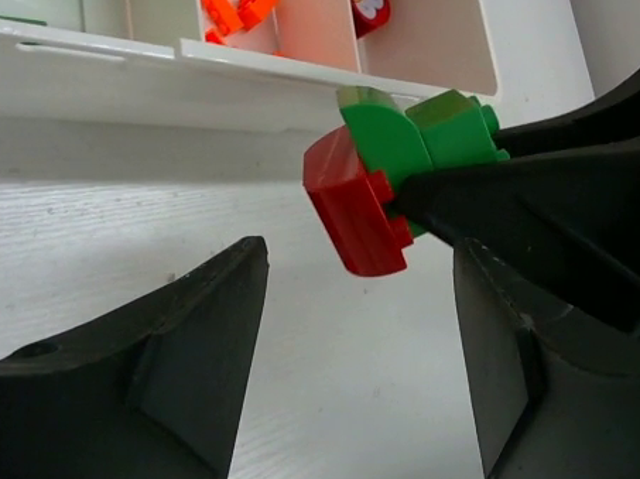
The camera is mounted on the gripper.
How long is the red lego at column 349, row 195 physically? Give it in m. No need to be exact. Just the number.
0.05
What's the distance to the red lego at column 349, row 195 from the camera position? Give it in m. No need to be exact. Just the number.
0.16
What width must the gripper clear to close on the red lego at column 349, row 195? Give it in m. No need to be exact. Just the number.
0.02
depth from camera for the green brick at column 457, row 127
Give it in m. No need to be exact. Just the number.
0.17
